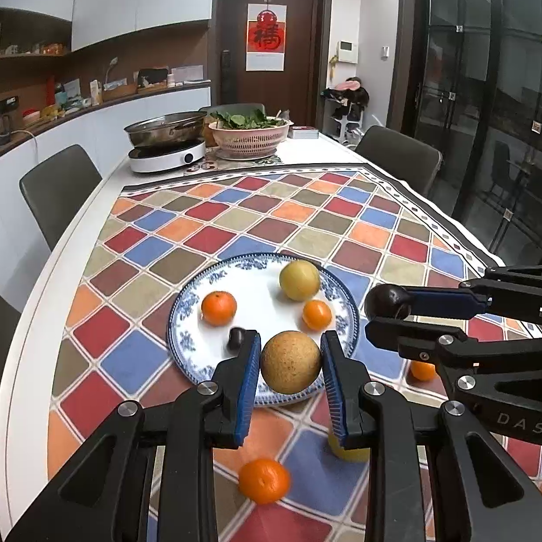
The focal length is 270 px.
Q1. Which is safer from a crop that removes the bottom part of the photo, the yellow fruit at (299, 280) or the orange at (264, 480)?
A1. the yellow fruit

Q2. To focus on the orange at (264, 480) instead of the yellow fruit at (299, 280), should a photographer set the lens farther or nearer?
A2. nearer

